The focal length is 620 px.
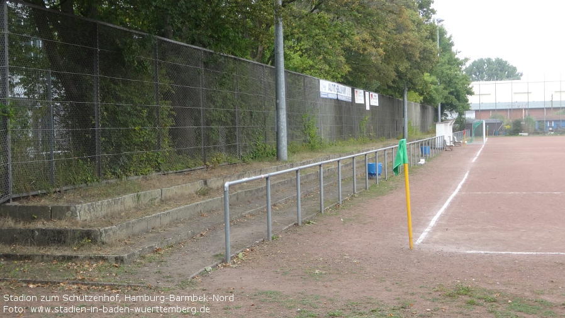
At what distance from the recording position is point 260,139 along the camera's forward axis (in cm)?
1861

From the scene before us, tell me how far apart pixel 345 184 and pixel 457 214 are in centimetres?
542

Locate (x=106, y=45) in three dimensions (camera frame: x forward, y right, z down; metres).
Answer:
(11.31, -3.23, -2.09)

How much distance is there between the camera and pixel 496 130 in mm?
76375

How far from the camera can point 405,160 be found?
9.07 metres

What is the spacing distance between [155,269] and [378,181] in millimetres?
11135

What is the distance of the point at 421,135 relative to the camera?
5162 cm

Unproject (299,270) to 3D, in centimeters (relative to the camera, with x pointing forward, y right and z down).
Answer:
(722, 20, 131)

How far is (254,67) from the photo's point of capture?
18.4 metres

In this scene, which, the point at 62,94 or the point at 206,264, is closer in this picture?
the point at 206,264

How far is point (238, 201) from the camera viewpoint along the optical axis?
40.2ft

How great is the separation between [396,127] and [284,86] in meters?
26.9

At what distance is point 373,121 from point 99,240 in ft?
97.7

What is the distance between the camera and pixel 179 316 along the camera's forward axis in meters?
5.44

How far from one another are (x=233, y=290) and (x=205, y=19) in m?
10.2

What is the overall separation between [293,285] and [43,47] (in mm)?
5858

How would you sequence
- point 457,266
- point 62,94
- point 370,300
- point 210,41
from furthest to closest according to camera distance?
1. point 210,41
2. point 62,94
3. point 457,266
4. point 370,300

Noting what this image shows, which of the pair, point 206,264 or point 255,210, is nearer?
point 206,264

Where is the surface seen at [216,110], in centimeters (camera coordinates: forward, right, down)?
(1559, -167, -123)

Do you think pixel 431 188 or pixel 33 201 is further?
pixel 431 188

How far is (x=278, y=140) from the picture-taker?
1822 cm

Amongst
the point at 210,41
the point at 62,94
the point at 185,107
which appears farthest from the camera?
the point at 210,41

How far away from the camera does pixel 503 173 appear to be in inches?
803
